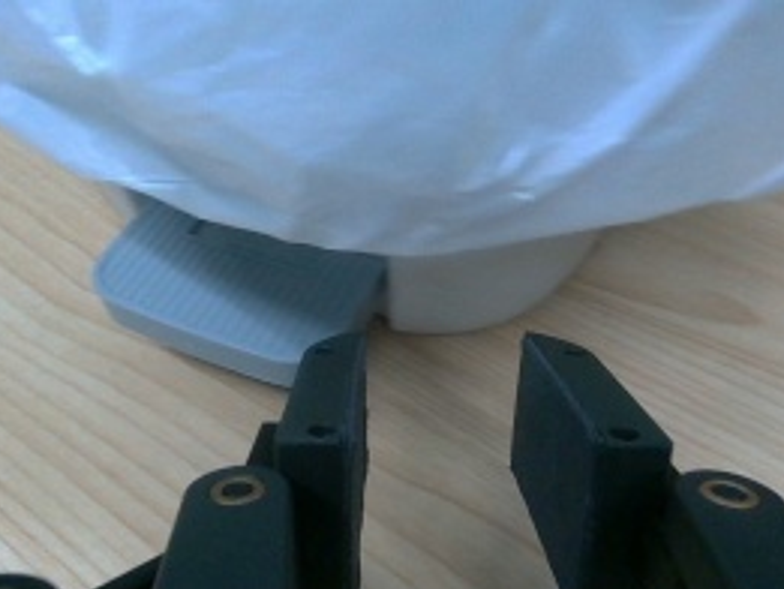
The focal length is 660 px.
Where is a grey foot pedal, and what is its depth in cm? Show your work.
Pixel: (229, 292)
Opposite edges: (96, 263), (362, 329)
Apparent size = sqrt((362 - 96)^2 + (329 - 263)^2) = 274 px
Physical size: about 7.0 cm
Depth = focal length * physical size / apparent size = 660 * 7.0 / 274 = 16.9 cm
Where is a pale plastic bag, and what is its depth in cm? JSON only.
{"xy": [388, 127], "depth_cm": 8.4}
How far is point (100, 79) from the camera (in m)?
0.086
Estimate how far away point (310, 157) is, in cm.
8.5
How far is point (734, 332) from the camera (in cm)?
18.4
